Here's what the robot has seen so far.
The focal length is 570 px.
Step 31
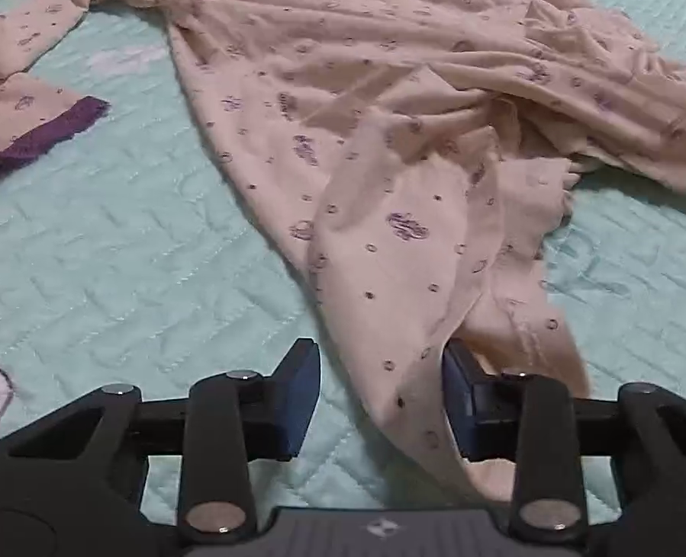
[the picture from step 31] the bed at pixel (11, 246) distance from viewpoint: 20.9 cm
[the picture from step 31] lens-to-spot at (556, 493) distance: 6.6 cm
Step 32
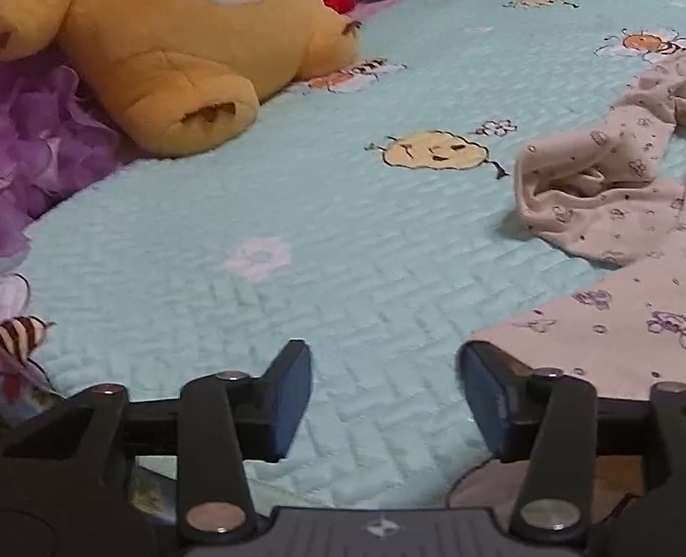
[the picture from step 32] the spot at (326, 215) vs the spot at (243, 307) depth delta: 7.1 cm
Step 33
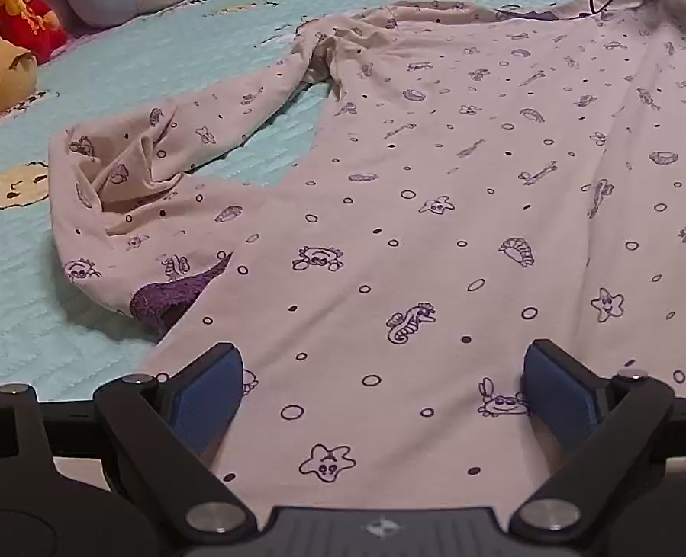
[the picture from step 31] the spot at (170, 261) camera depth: 21.5 cm
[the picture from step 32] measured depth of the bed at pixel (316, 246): 39.3 cm
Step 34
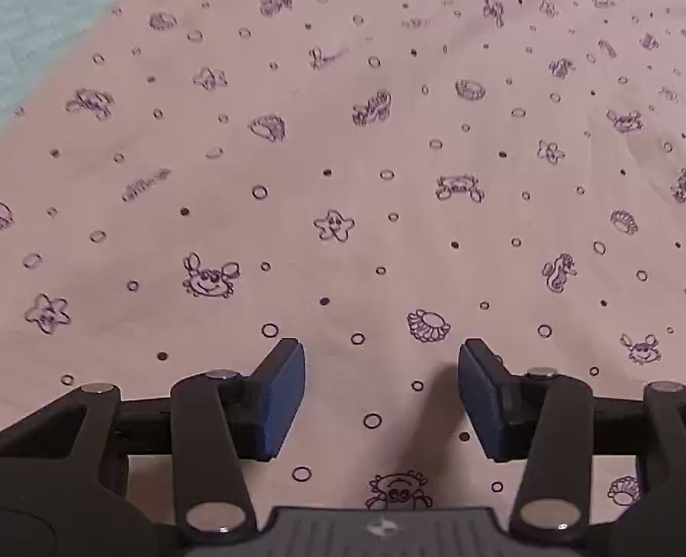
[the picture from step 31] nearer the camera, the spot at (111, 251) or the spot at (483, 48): the spot at (111, 251)
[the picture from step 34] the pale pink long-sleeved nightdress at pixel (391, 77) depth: 22.8 cm
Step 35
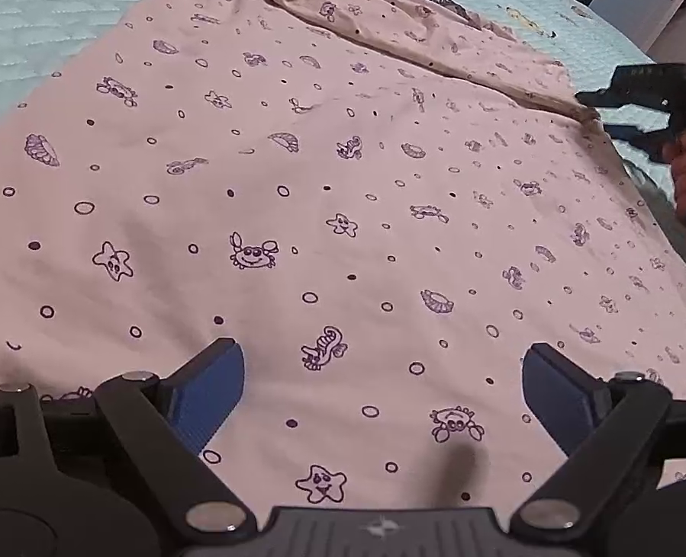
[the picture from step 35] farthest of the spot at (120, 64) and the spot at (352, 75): the spot at (352, 75)
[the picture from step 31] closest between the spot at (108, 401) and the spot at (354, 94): the spot at (108, 401)
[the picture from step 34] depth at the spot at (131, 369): 15.8 cm
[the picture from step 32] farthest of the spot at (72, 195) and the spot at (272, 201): the spot at (72, 195)
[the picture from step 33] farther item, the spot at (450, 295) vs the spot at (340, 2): the spot at (340, 2)
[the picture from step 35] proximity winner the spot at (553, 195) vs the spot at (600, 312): the spot at (600, 312)
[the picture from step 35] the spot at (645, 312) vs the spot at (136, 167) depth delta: 10.4 cm
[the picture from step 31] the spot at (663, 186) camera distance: 27.9 cm
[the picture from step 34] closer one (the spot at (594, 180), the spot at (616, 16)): the spot at (594, 180)
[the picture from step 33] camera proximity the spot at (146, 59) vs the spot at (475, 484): the spot at (475, 484)
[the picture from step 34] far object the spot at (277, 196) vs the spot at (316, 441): the spot at (277, 196)
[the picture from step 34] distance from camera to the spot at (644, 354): 18.3 cm
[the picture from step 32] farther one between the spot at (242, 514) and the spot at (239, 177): the spot at (239, 177)
